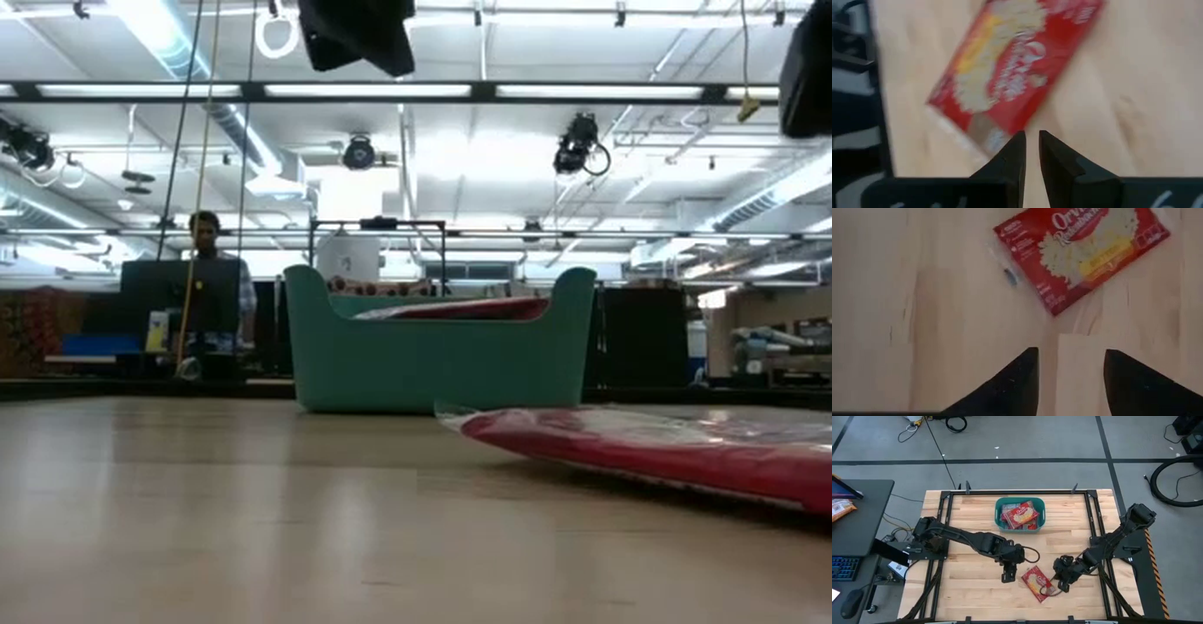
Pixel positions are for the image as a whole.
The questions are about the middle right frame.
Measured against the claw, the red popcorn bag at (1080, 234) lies right.
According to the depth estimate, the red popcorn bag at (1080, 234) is 29.0 centimetres from the camera.
